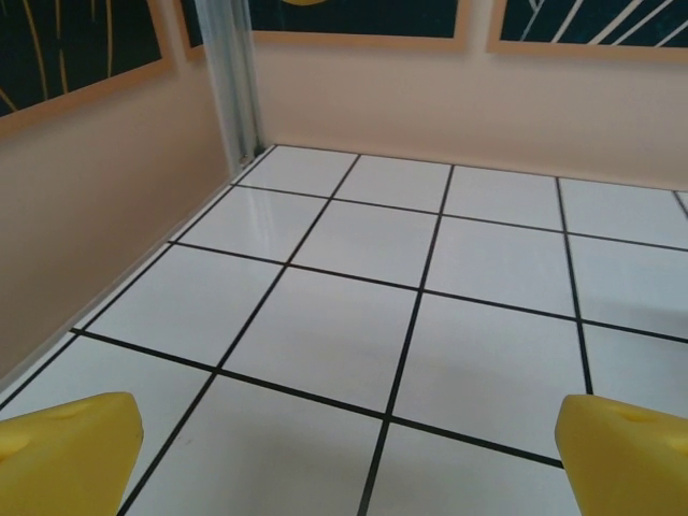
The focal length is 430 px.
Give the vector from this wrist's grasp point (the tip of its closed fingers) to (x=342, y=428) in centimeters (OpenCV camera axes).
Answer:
(-0.1, 4.9, 11.7)

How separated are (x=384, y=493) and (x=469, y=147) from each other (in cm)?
36.6

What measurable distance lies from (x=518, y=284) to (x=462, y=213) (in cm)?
9.4

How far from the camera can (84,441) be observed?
77 millimetres

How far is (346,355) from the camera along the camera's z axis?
24.8 cm

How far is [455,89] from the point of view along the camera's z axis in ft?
1.39

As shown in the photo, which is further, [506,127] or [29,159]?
[506,127]

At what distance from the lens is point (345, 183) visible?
1.348ft

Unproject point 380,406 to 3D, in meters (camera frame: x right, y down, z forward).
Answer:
(0.020, 0.076, 0.220)

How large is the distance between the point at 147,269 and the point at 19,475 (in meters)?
0.27

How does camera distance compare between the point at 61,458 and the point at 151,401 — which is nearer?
the point at 61,458

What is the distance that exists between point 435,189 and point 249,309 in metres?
0.21

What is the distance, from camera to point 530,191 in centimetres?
39.0

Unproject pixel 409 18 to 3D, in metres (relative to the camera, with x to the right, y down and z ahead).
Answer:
(0.064, -0.230, 0.402)

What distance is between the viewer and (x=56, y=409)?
0.08m

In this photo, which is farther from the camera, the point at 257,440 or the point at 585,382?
the point at 585,382

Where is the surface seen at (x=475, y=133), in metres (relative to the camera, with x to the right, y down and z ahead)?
(0.139, -0.132, 0.442)

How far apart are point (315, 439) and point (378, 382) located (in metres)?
0.05

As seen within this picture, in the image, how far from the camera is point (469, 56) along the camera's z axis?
40.3 cm

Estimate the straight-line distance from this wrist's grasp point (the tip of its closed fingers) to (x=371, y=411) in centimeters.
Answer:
13.2

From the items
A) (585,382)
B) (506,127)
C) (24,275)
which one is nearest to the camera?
(585,382)

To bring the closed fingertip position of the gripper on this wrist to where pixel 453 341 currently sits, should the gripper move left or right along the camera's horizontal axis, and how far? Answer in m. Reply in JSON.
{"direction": "right", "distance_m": 0.065}

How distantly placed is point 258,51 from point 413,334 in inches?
14.47

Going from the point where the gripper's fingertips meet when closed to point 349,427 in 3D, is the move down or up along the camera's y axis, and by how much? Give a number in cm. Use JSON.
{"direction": "down", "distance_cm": 4.9}

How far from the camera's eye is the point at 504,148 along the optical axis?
0.44m

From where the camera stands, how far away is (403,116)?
0.46 m

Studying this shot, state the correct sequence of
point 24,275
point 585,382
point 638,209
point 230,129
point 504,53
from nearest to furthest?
point 585,382 → point 24,275 → point 638,209 → point 504,53 → point 230,129
